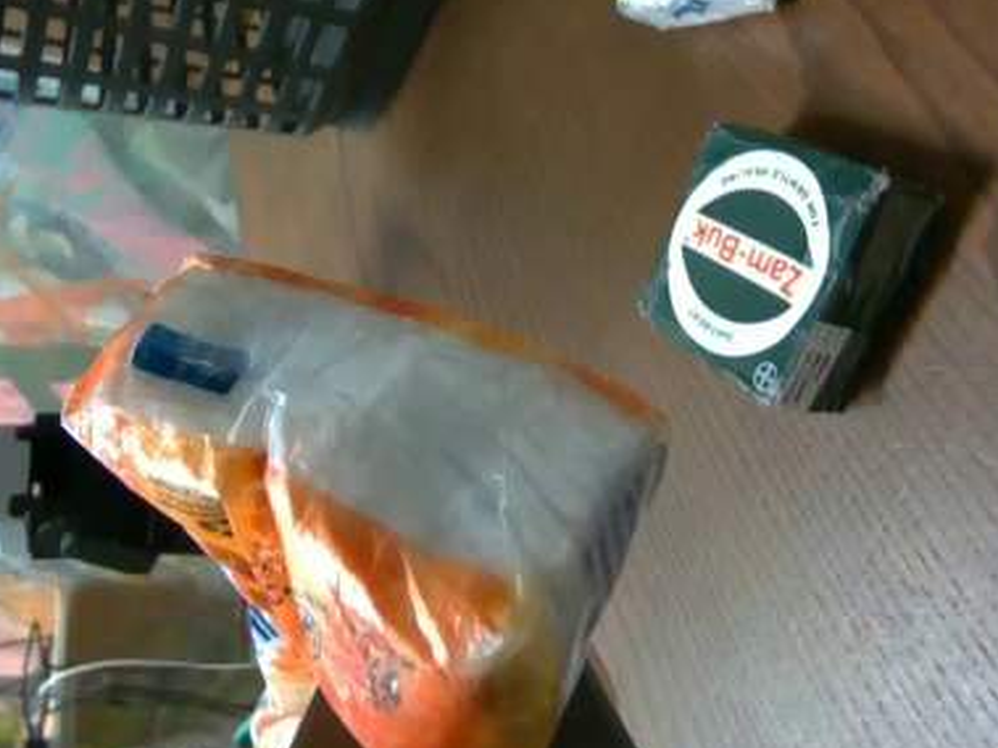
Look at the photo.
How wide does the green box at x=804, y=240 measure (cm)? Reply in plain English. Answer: It measures about 6.5 cm.
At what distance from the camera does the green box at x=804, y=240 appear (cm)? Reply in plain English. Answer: That's 21.5 cm.
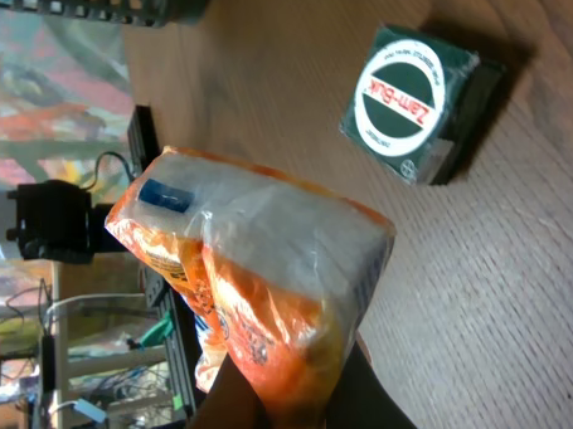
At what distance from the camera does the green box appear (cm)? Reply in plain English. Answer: That's 18.7 cm.
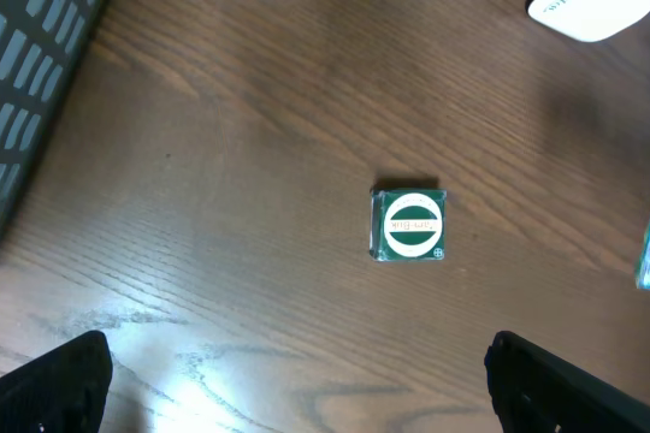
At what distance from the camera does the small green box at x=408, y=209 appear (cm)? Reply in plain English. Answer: That's 34.2 cm.
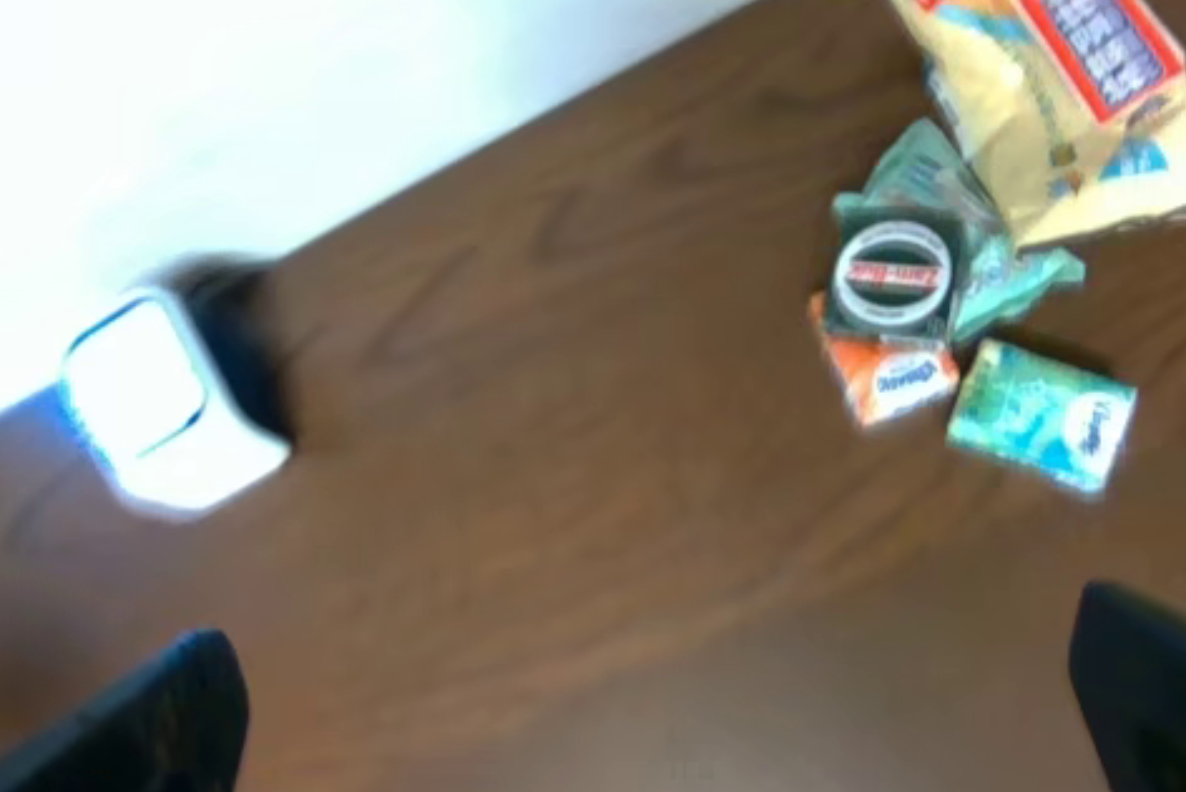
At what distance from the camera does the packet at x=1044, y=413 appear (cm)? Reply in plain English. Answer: That's 38.8 cm.
